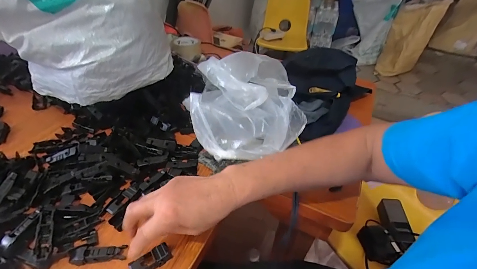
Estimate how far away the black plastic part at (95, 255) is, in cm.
34.4
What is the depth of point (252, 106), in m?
0.35
